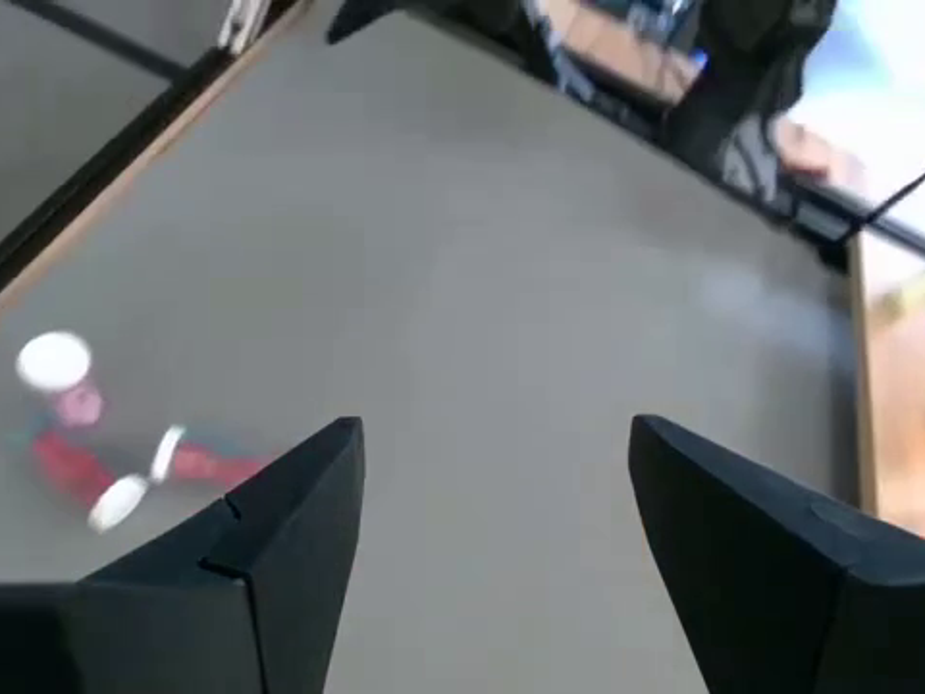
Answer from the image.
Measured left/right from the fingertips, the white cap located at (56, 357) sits 18.4 centimeters left.
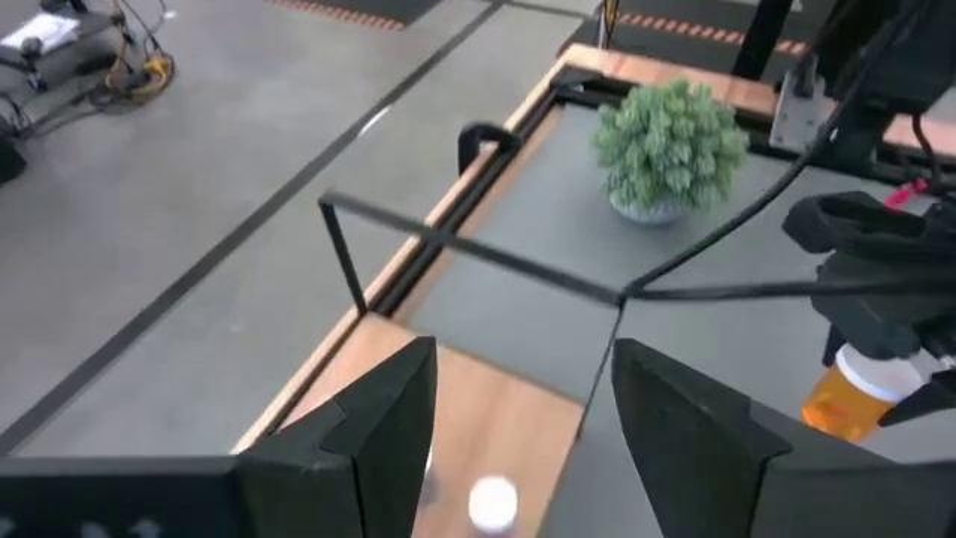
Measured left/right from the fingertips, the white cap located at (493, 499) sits 0.4 centimeters left.
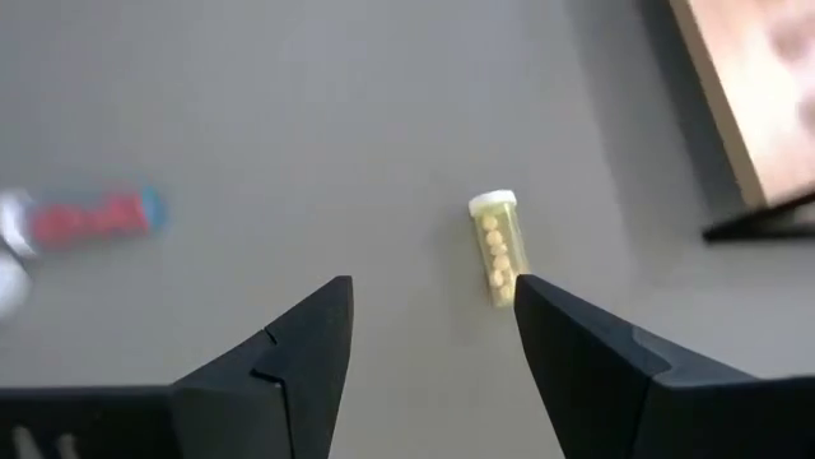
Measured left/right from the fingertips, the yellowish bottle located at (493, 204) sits 4.0 centimeters right.
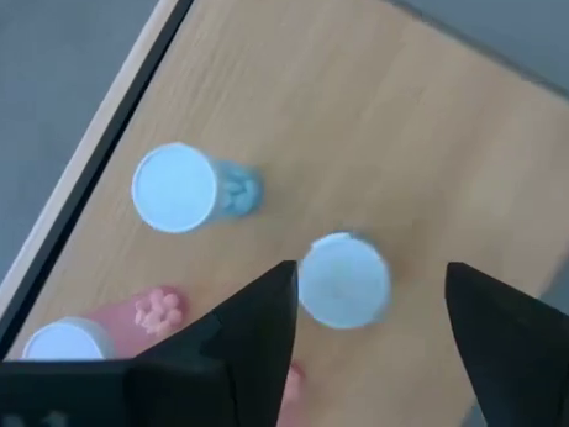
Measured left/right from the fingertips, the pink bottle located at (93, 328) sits 8.6 centimeters left.
